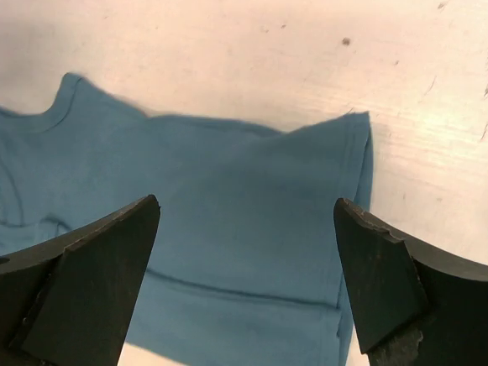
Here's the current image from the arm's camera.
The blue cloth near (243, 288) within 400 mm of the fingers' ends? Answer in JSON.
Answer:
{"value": true}
